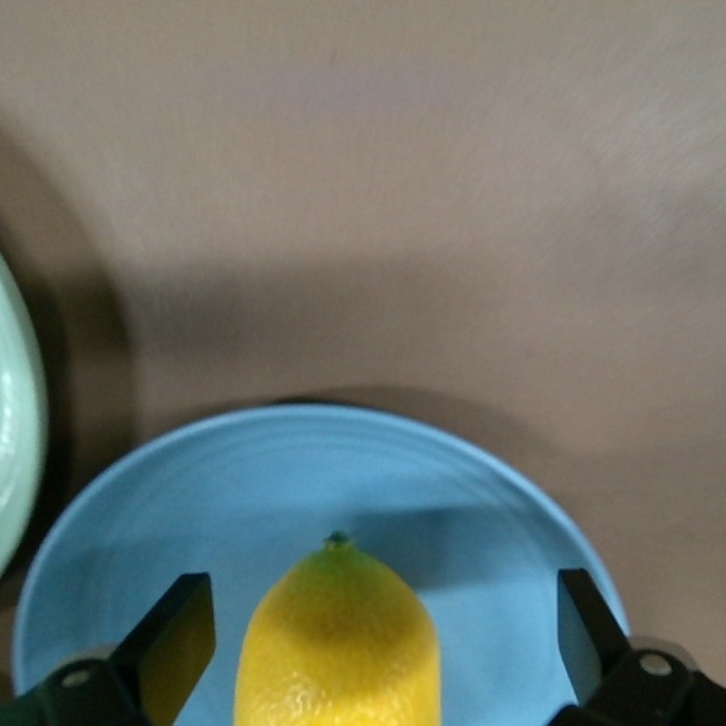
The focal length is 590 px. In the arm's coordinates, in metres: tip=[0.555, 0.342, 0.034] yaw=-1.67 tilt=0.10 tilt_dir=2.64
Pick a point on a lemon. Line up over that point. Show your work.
Lemon: at (339, 643)
Spot straight below the gripper: (395, 525)
Offset right in the image ≈ -0.011 m
Offset up in the image ≈ -0.009 m
Image right, in the arm's axes = (cos(yaw), sin(yaw)) = (cos(-1.67), sin(-1.67)) = (-0.099, -0.995)
Image up, in the arm's axes = (-sin(yaw), cos(yaw)) = (0.995, -0.099)
Move = offset right × image right + offset up × image up = -0.011 × (-0.099, -0.995) + (-0.009) × (0.995, -0.099) = (-0.008, 0.012) m
Target = tip + move = (0.555, 0.342) + (-0.008, 0.012) = (0.547, 0.354) m
Length of the move = √((-0.008)² + 0.012²) = 0.014 m
Lined up to begin with (within 0.02 m)? 0.014 < 0.02, so yes
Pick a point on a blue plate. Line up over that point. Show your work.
Blue plate: at (241, 484)
Spot straight below the gripper: (395, 525)
Offset right in the image ≈ -0.050 m
Offset up in the image ≈ 0.015 m
Image right, in the arm's axes = (cos(yaw), sin(yaw)) = (cos(-1.67), sin(-1.67)) = (-0.099, -0.995)
Image up, in the arm's axes = (-sin(yaw), cos(yaw)) = (0.995, -0.099)
Move = offset right × image right + offset up × image up = -0.050 × (-0.099, -0.995) + 0.015 × (0.995, -0.099) = (0.020, 0.048) m
Target = tip + move = (0.555, 0.342) + (0.020, 0.048) = (0.575, 0.390) m
Length of the move = √(0.020² + 0.048²) = 0.052 m
Lined up to begin with (within 0.02 m)? 0.052 ≥ 0.02, so no
